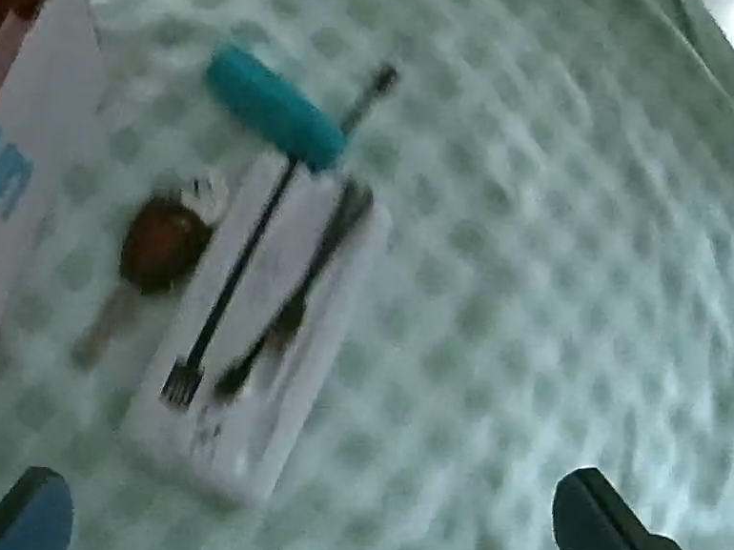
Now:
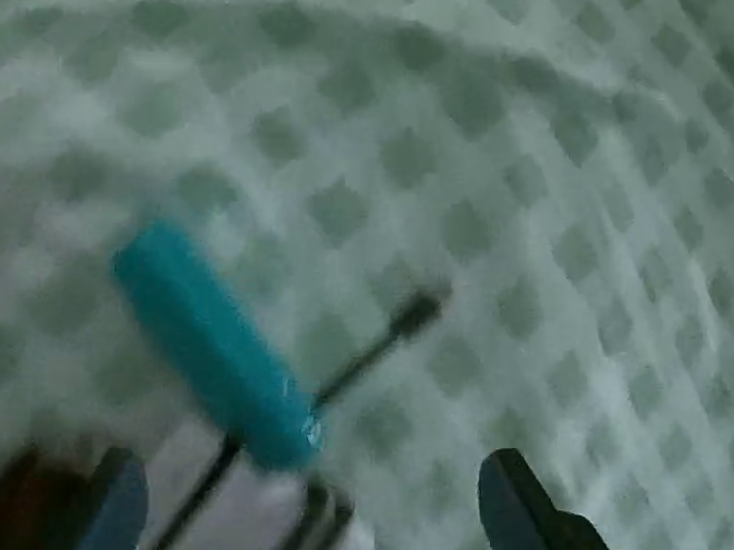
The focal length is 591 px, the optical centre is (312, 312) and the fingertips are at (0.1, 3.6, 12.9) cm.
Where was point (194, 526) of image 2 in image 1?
[278, 211]
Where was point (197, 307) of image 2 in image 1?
[263, 80]
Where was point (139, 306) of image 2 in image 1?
[224, 93]
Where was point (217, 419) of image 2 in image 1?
[283, 147]
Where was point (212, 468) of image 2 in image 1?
[283, 175]
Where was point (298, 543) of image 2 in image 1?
[346, 208]
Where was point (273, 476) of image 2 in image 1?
[321, 174]
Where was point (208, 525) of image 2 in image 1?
[287, 209]
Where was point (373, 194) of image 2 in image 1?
[346, 31]
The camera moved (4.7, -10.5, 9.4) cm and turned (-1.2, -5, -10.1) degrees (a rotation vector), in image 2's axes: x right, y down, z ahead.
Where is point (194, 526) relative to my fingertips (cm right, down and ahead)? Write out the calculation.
Match in image 1: (278, 211)
Lens distortion: significant, but it mostly cancels in the depth
Corrected for the turn = (278, 211) rotated by (1.2, 5, 10.1) degrees = (349, 198)
Shift in y = 198 - 526 = -328 px
Pixels from centre = 198 - 312 = -114 px
Depth = (focal length · move down - pixels from centre · move ahead) / shift = (591 · (-10.5) - (-114) · 9.4) / (-328) = (-6205.5 - (-1071.6)) / (-328) = -5133.9 / (-328) = 15.7 cm
Right of the camera ≈ -3.3 cm
Down from the camera ≈ 6.0 cm
From the fingertips = (right, down, depth) - fingertips = (-3.3, 6.0, 15.7) - (0.1, 3.6, 12.9) = (-3.4, 2.4, 2.8) cm
If I closed now, would that point be between the fingertips? no
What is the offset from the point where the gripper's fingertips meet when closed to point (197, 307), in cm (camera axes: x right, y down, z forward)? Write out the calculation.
Match in image 1: (263, 80)
Lens distortion: too large to triangulate
Estimated depth ≈ 14.8 cm
Right of the camera = (x - centre x) · depth / focal length = (197 - 312) · 14.8 / 591 = -2.9 cm
Down from the camera = (y - centre y) · depth / focal length = (307 - 312) · 14.8 / 591 = -0.1 cm
From the fingertips = (right, down, depth) - fingertips = (-2.9, -0.1, 14.8) - (0.1, 3.6, 12.9) = (-3.0, -3.7, 1.9) cm
If I closed now, would that point be between the fingertips? no
